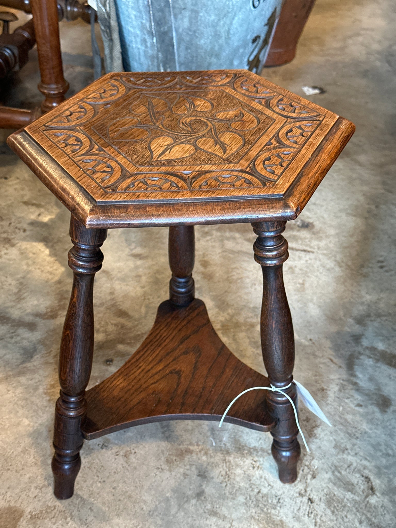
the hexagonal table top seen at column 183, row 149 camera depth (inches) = 30
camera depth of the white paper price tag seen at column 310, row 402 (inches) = 36
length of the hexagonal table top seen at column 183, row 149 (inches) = 12
